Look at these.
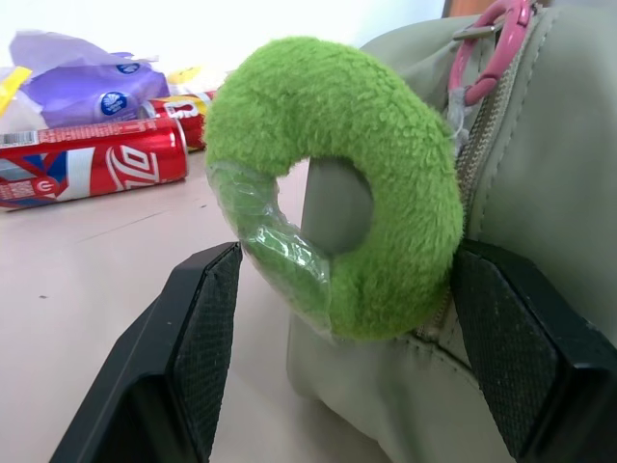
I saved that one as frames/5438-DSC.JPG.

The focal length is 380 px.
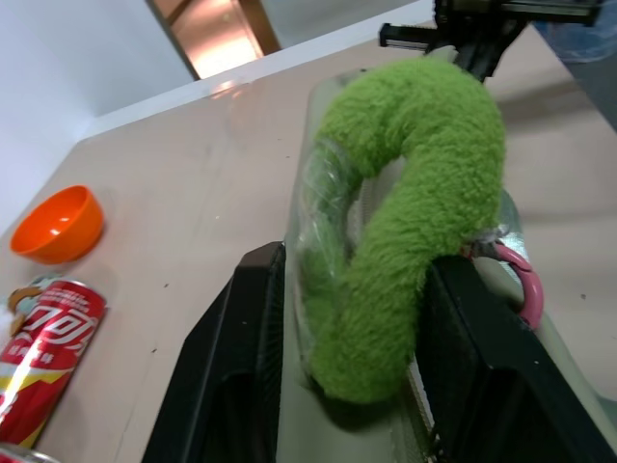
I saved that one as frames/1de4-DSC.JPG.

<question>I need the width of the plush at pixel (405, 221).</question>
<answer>Approximately 3.3 cm.</answer>
